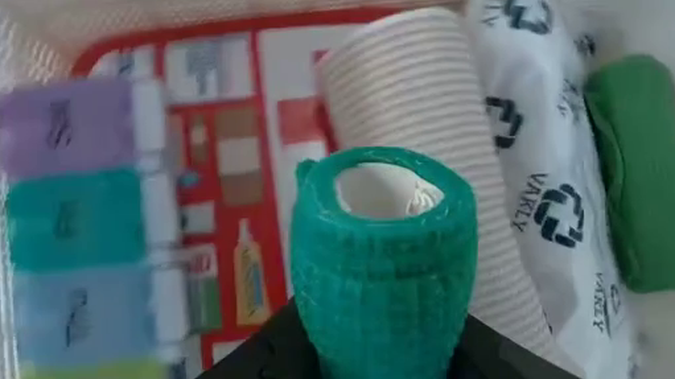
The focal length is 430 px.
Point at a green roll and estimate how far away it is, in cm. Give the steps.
Pixel: (657, 218)
Endpoints: (620, 61), (672, 288)
Size in pixels = √((672 - 620)² + (288 - 61)²) = 233 px
True size ≈ 10.2 cm
Distance = focal length · true size / size in pixels = 430 · 10.2 / 233 = 18.8 cm
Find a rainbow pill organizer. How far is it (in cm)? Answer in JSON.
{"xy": [85, 152], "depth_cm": 14.6}
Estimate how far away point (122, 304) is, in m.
0.144
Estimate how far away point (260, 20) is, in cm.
17.7
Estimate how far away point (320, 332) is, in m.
0.070
